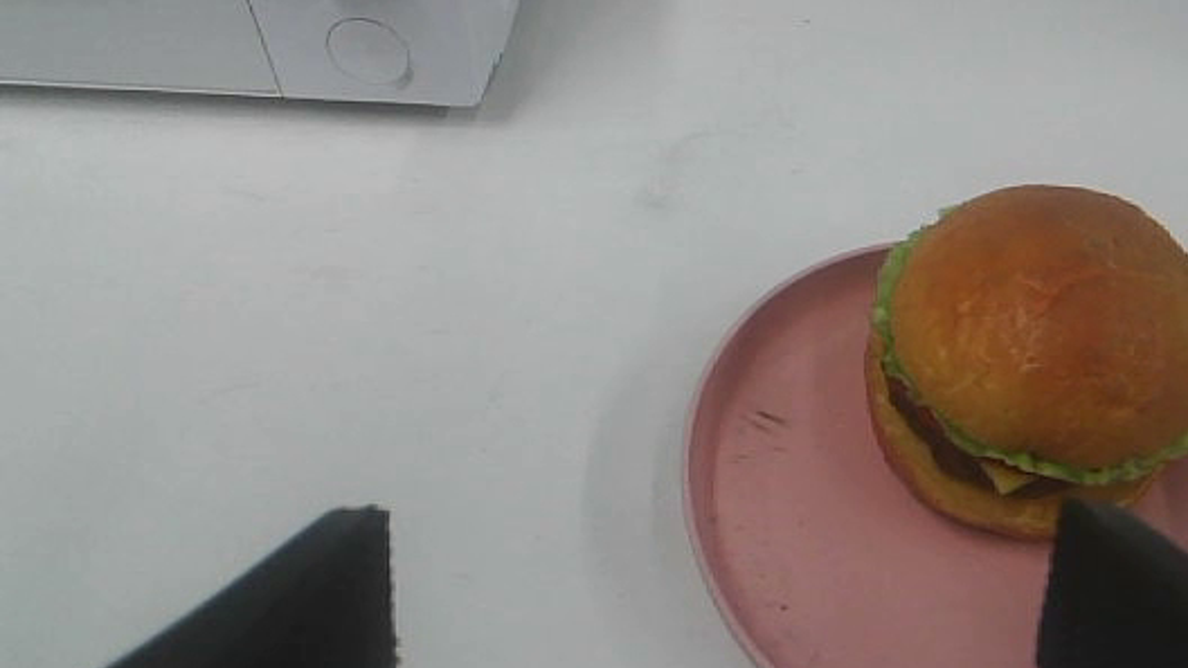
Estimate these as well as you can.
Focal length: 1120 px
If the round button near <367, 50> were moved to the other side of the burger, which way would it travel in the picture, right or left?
Right.

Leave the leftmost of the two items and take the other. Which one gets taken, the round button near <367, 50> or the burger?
The burger.

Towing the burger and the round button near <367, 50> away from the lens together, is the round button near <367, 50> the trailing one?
No.

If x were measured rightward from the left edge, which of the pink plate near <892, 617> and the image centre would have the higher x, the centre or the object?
The object.

